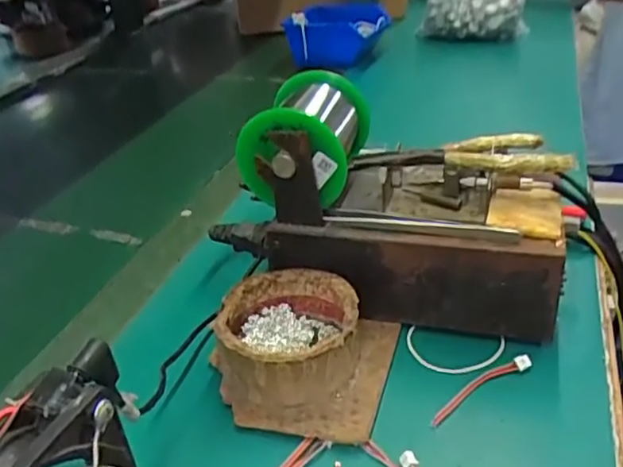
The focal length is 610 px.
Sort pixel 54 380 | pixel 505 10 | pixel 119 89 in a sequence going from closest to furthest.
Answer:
pixel 54 380
pixel 119 89
pixel 505 10

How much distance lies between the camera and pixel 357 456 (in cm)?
31.6

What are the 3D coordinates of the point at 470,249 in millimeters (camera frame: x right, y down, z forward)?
(91, 9, 351)

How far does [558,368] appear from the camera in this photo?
1.195ft

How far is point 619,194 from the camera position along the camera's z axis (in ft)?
4.22

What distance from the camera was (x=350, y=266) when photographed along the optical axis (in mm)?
381

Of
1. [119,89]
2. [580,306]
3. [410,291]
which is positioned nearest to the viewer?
[410,291]

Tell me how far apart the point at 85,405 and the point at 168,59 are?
46.05 inches

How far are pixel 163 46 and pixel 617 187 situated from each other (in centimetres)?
99.5

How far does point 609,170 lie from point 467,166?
1.14 meters

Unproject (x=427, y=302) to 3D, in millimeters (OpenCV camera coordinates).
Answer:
(72, 43, 377)

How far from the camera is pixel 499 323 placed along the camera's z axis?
370 mm

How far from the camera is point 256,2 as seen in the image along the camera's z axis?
1018 millimetres

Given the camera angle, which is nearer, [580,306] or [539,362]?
[539,362]

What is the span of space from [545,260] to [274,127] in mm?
172

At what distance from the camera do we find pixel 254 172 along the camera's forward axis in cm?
37.4

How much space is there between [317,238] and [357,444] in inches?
4.92

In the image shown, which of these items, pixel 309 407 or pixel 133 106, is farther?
pixel 133 106

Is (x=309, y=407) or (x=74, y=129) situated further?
(x=74, y=129)

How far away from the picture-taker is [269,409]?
335 millimetres

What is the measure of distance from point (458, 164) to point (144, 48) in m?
1.00

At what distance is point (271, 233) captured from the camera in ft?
1.26

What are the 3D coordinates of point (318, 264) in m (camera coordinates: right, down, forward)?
(0.004, 0.020, 0.387)
